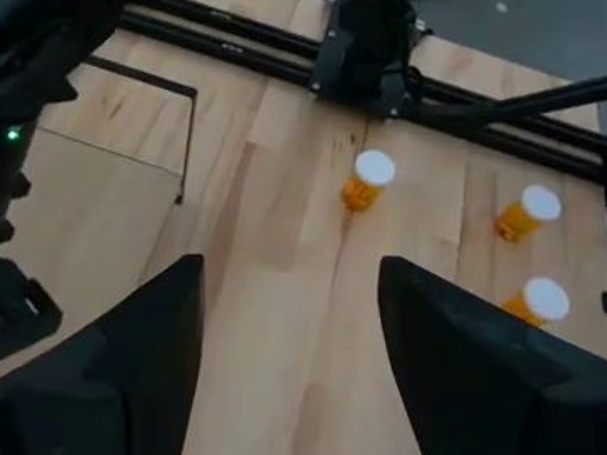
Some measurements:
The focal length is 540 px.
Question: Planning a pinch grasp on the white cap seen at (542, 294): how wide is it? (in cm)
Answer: 4.3 cm

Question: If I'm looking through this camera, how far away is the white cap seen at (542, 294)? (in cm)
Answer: 54.2 cm

